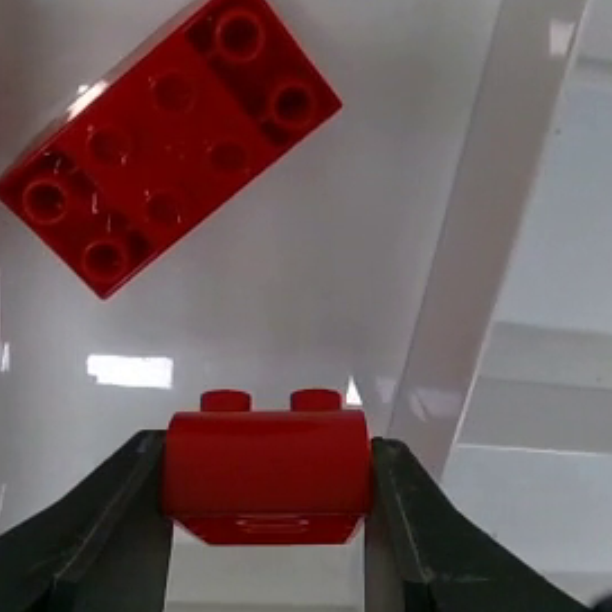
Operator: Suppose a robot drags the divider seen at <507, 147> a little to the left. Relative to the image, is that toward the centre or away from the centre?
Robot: toward the centre
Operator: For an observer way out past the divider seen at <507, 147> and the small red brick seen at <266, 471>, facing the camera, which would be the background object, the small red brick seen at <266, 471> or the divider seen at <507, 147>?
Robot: the small red brick
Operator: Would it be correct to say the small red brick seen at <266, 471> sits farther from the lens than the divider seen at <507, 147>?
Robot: no
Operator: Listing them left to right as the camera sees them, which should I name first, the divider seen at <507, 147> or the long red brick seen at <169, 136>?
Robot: the long red brick
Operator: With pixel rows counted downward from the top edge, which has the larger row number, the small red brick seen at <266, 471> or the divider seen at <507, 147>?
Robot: the small red brick
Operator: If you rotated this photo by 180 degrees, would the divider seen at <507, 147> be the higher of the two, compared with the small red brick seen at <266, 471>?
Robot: no
